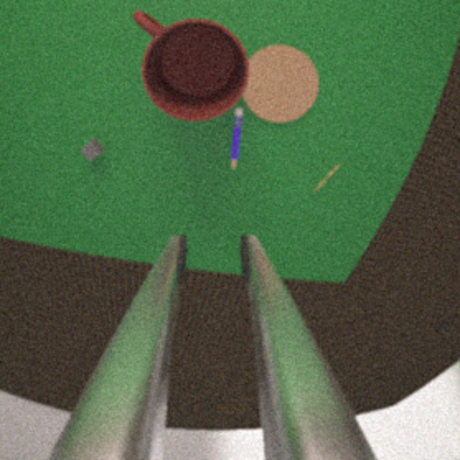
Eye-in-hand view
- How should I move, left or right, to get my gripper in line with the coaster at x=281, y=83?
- For the coaster at x=281, y=83, it's right.
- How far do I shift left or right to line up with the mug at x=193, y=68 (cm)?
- Roughly 2.3 cm left for the mug at x=193, y=68.
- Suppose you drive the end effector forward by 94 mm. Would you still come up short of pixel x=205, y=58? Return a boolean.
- true
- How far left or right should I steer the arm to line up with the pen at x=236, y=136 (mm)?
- My estimate is 28 mm right.
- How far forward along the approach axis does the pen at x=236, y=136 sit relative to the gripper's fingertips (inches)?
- About 8.7 in along the axis.
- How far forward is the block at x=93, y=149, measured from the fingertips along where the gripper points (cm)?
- That'd be 20.6 cm.
